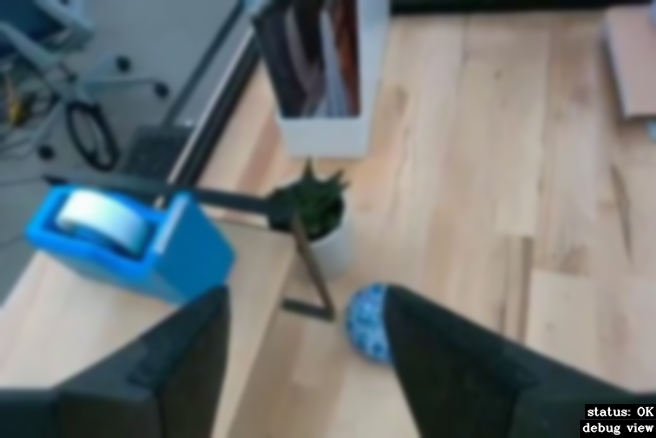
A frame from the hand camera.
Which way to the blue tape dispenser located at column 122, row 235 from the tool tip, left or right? left
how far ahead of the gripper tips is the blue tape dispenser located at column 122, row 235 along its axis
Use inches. 4.9
